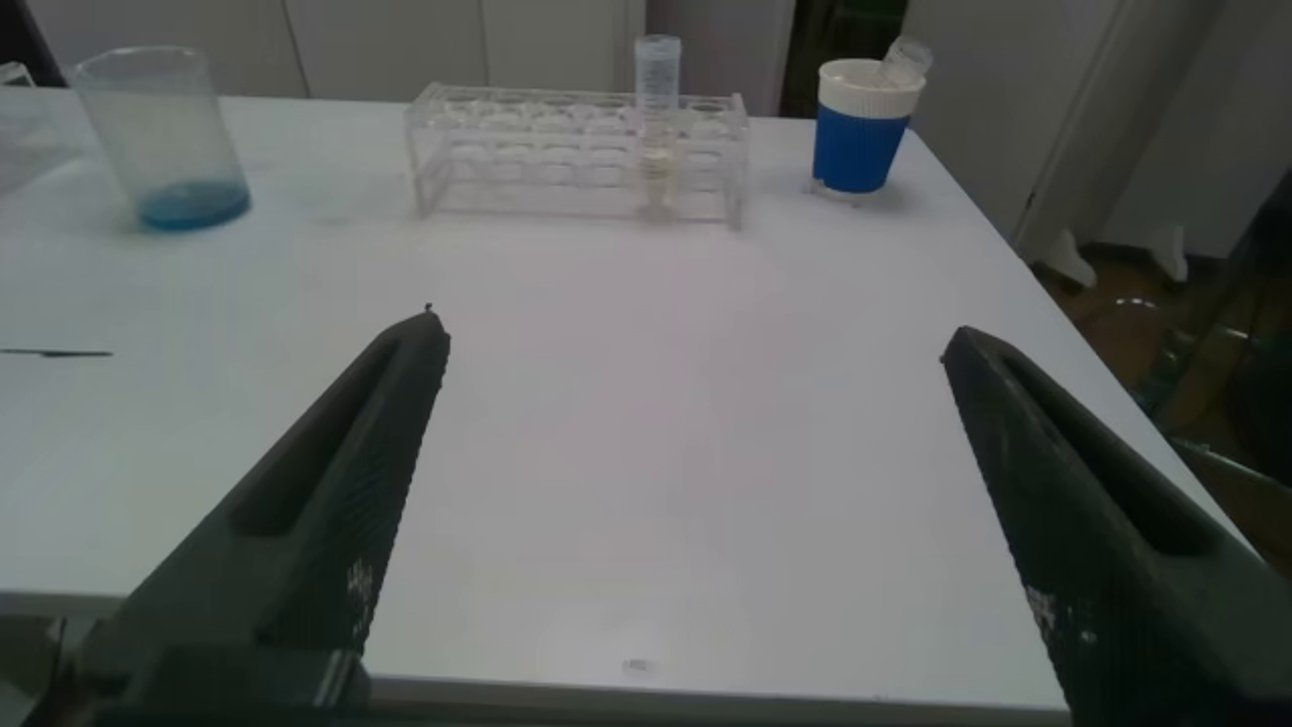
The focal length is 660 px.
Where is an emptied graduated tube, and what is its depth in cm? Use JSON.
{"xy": [657, 47], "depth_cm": 42.6}
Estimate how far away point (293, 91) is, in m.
1.393
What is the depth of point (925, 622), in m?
0.247
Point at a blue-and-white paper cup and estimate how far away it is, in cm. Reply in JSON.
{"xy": [863, 108], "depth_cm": 47.3}
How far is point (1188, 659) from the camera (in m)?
0.064
